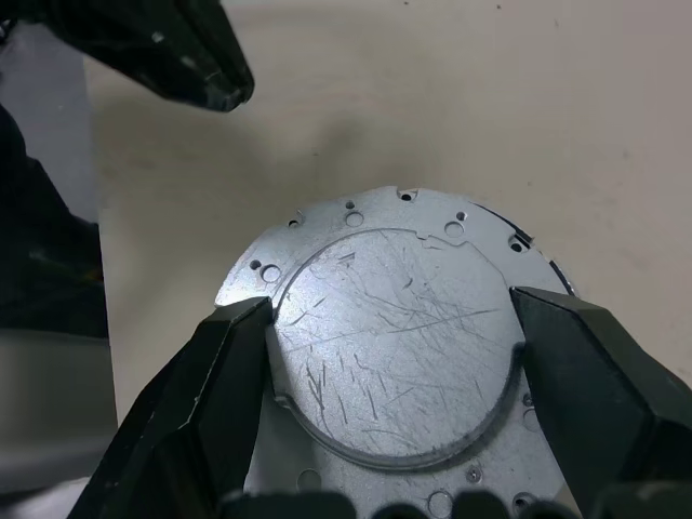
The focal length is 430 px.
1. What's the camera's distance to the surface at [226, 107]? Give it in cm. Leave out the unit.
8.9
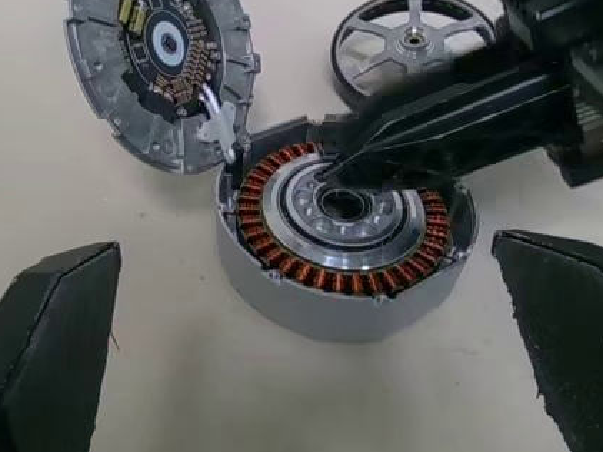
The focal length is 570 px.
2. What's the camera's distance to the surface at [217, 203]? Give it in cm. Leave out the unit.
18.4
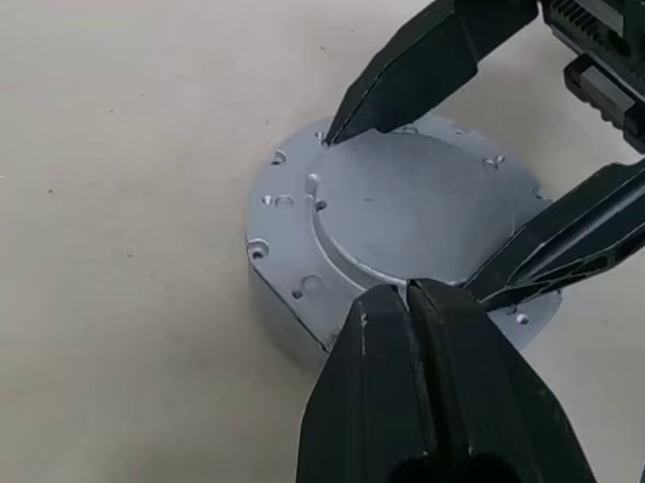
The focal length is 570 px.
3. What's the camera's distance to the surface at [449, 10]? Give it in cm. Leave out the unit.
15.0
